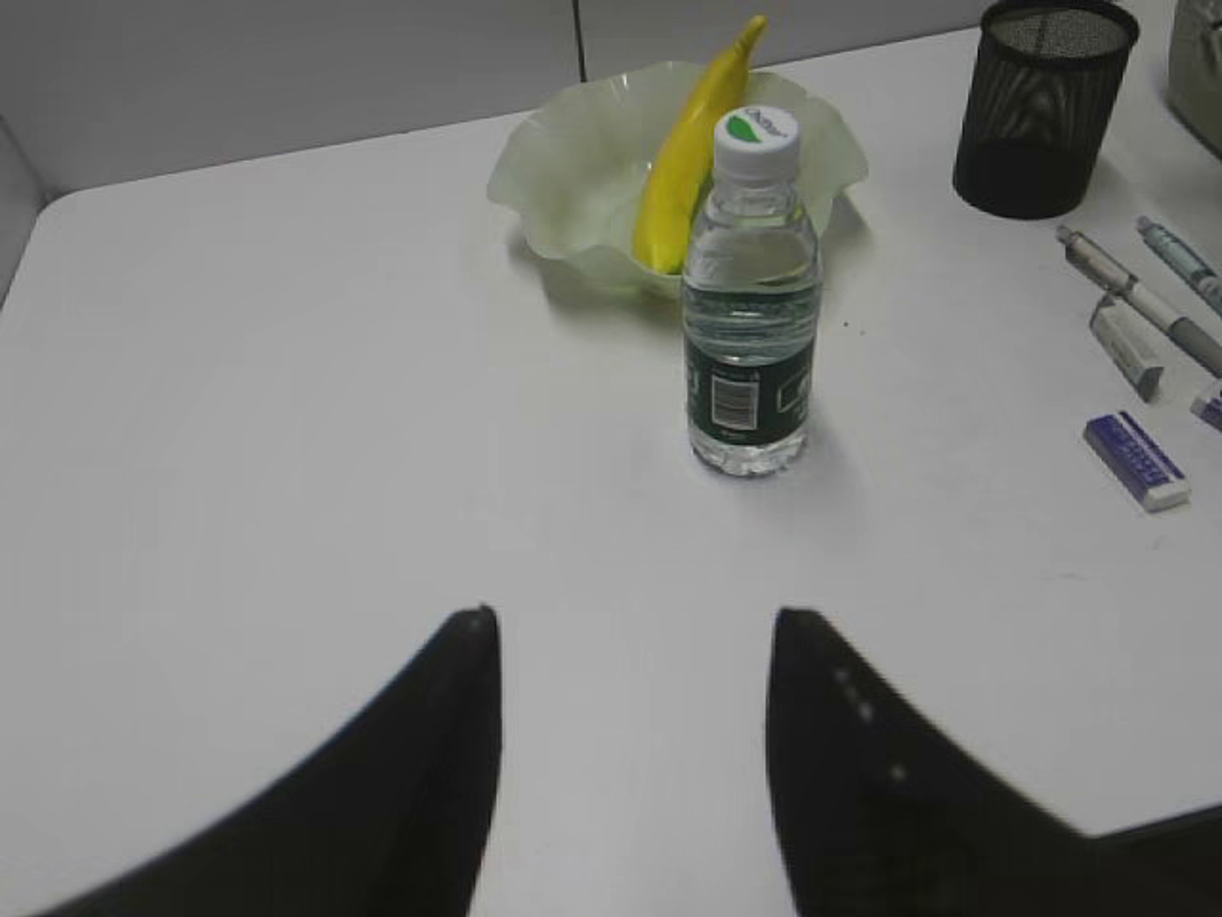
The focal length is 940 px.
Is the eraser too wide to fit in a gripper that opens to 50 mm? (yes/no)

No

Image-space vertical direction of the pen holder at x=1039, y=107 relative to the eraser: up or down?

up

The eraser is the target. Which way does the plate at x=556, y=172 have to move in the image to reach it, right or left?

right

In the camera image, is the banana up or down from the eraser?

up

